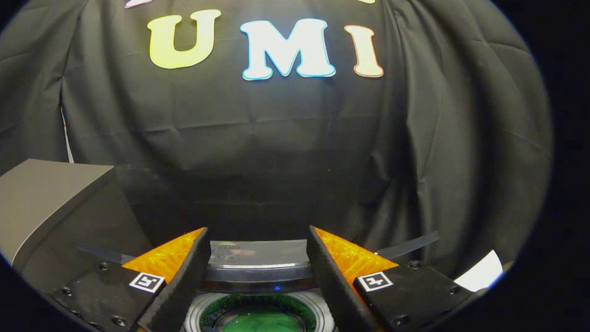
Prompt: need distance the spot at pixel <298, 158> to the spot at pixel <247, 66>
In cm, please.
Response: 46.3 centimetres

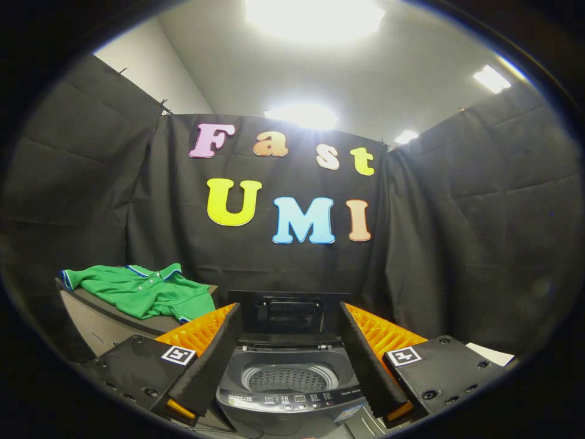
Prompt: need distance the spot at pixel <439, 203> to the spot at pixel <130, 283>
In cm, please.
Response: 137.2 centimetres

